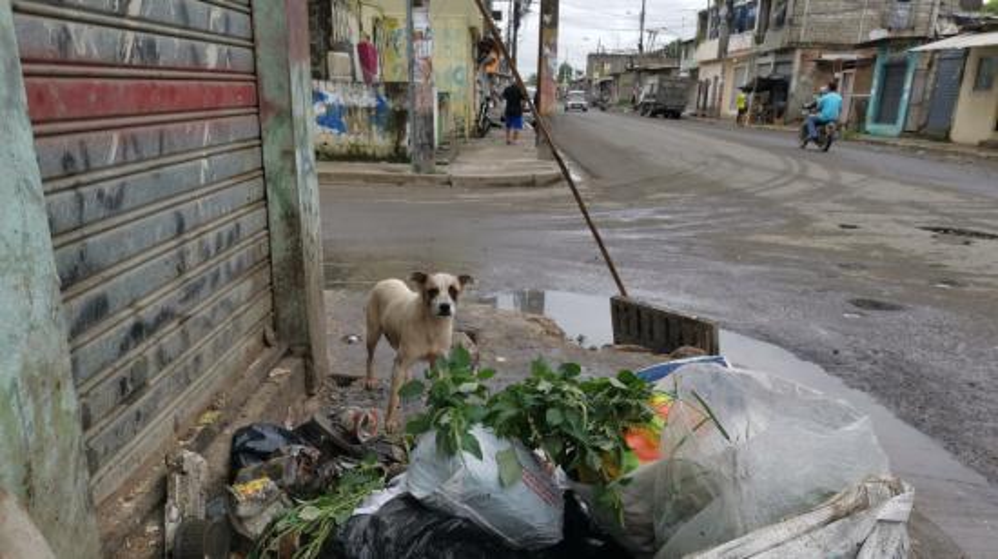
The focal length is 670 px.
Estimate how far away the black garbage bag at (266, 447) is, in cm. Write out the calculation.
Endpoints: (230, 470), (301, 437)
Real span ≈ 30.9 cm
Apparent span = √((301 - 230)² + (470 - 437)²) = 78 px
Depth = focal length · real span / apparent span = 670 · 30.9 / 78 = 265.4 cm
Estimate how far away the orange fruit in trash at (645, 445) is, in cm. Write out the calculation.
Endpoints: (642, 427), (642, 463)
Real span ≈ 12.2 cm
Apparent span = 463 - 427 = 36 px
Depth = focal length · real span / apparent span = 670 · 12.2 / 36 = 227.1 cm
